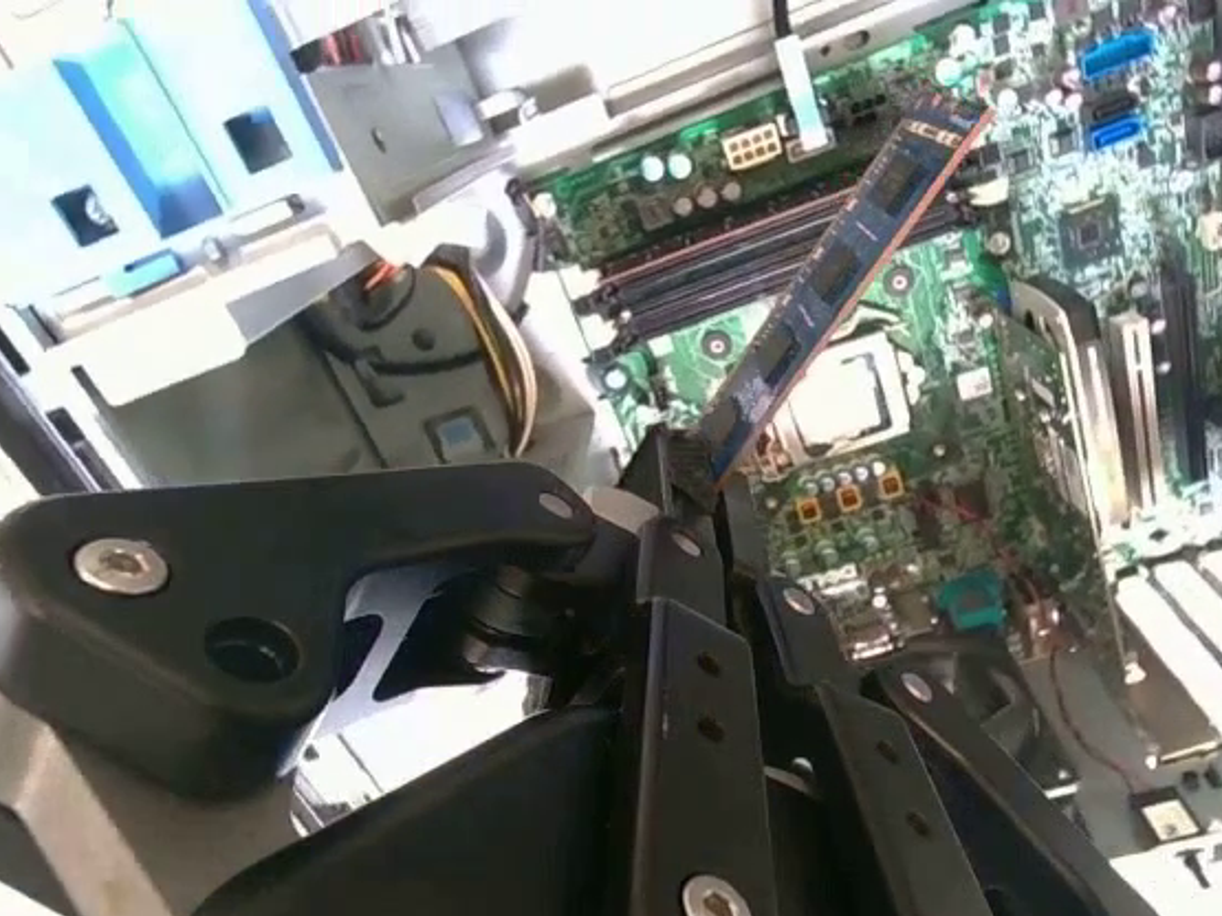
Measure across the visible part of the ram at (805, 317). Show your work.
Physical size: about 6.9 cm
Edge pixels: (709, 453), (959, 101)
Size in the image = sqrt((959 - 709)^2 + (453 - 101)^2) = 432 px
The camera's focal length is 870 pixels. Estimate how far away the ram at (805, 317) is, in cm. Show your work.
Distance from the camera = focal length * physical size / size in the image = 870 * 6.9 / 432 = 13.9 cm
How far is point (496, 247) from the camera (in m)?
0.347
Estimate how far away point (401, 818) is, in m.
0.066
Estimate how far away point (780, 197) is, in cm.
31.8
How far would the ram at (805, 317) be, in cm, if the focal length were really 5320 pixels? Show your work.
Distance from the camera = focal length * physical size / size in the image = 5320 * 6.9 / 432 = 85.0 cm
